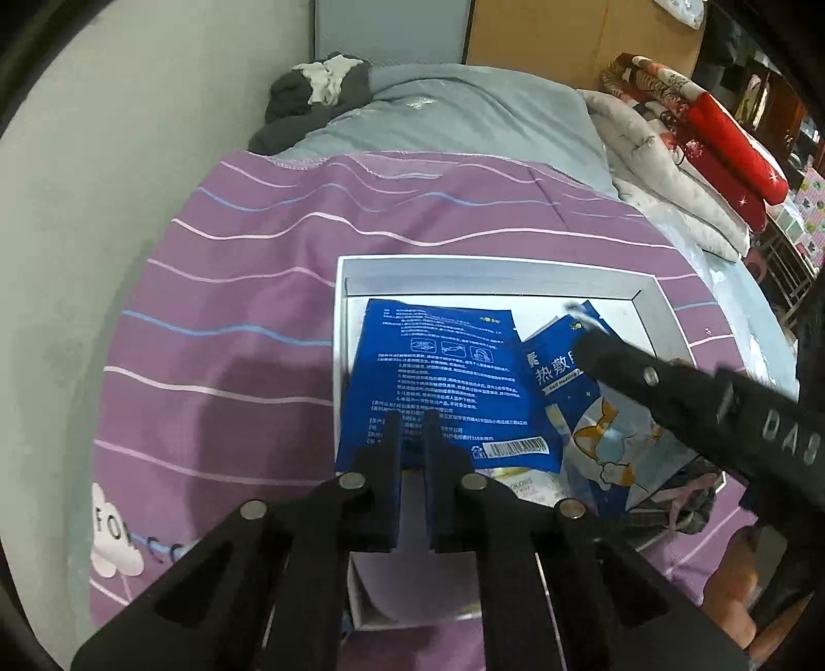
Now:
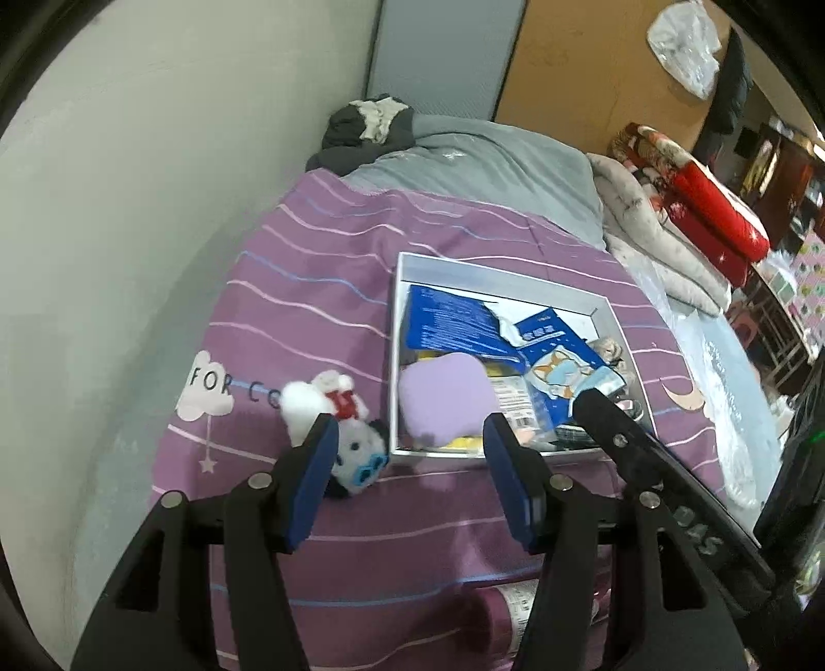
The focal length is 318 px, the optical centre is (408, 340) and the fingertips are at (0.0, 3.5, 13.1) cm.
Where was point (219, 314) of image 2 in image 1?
[100, 424]
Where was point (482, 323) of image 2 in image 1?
[487, 352]
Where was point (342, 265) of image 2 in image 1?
[258, 294]
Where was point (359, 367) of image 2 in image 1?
[296, 475]
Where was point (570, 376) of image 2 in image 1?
[629, 444]
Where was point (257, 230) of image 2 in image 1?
[143, 266]
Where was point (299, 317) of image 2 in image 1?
[195, 411]
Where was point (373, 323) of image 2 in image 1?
[310, 389]
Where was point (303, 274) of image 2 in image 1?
[203, 325]
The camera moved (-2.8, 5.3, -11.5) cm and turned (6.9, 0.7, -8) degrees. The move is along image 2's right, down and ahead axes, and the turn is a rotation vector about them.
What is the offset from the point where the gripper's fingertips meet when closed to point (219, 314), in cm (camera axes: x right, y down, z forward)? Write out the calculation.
In image 1: (100, 424)
Lens distortion: too large to triangulate
Depth ≈ 21.2 cm
Right of the camera ≈ -14.5 cm
Down from the camera ≈ -2.0 cm
Offset = (right, down, depth) - fingertips = (-14.5, -2.0, 21.2) - (0.0, 3.5, 13.1) = (-14.5, -5.5, 8.1) cm
Between the fingers? no
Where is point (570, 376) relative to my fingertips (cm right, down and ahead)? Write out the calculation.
In image 1: (629, 444)
Lens distortion: too large to triangulate
Depth ≈ 23.1 cm
Right of the camera ≈ 13.0 cm
Down from the camera ≈ 2.9 cm
Offset = (right, down, depth) - fingertips = (13.0, 2.9, 23.1) - (0.0, 3.5, 13.1) = (13.0, -0.6, 10.0) cm
Between the fingers? no
